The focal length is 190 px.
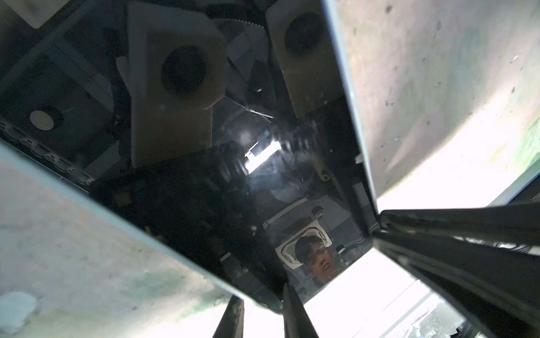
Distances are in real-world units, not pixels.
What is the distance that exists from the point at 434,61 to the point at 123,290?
14.8cm

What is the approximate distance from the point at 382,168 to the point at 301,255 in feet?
0.191

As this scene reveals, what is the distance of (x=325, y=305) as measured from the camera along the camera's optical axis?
0.139 metres

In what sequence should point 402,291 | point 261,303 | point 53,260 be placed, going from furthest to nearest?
point 402,291, point 261,303, point 53,260

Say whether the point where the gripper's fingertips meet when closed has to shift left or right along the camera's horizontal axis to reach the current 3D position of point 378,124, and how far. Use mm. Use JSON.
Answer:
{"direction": "right", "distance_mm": 51}

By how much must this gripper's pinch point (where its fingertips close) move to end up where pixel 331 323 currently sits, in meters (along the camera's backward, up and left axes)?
(-0.064, -0.057, -0.058)

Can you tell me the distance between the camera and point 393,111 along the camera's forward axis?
82 millimetres

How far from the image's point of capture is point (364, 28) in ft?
0.201

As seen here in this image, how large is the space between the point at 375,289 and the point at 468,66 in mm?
158

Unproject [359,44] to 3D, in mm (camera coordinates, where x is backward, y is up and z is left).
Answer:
(-63, 44, -32)

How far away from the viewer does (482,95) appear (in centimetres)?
10.2

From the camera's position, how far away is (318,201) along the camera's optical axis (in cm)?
8.7

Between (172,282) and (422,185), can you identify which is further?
(422,185)

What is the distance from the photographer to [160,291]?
0.248 feet

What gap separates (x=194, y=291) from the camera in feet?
0.271

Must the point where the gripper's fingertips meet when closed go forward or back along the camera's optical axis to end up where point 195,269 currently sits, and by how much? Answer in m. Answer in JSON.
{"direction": "back", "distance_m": 0.018}

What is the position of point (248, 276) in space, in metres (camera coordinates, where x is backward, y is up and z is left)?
(-0.088, -0.040, 0.006)

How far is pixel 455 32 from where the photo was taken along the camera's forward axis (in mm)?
76

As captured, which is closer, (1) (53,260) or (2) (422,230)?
(1) (53,260)

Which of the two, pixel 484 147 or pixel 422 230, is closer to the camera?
pixel 422 230

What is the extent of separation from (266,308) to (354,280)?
78mm

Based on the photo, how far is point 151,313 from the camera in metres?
0.079

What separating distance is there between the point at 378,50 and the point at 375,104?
0.70 inches

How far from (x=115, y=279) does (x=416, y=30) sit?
0.136m

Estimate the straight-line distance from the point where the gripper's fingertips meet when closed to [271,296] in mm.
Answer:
8

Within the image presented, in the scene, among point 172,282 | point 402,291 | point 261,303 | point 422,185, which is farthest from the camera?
point 402,291

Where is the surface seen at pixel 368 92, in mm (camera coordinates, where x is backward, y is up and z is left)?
(-73, 33, -41)
